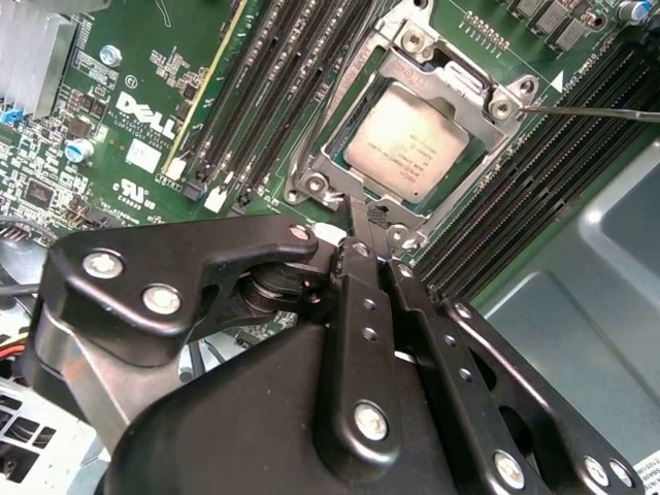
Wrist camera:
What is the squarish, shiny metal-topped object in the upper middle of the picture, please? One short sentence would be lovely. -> It is a computer processor sitting in its socket.
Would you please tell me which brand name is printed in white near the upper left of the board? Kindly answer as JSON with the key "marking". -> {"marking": "DELL"}
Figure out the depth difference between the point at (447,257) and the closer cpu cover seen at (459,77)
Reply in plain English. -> Looks like 4.6 cm.
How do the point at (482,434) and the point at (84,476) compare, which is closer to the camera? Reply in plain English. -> The point at (482,434) sits closer.
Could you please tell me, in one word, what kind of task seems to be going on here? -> Disassembly
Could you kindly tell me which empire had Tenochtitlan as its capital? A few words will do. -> The Aztec Empire
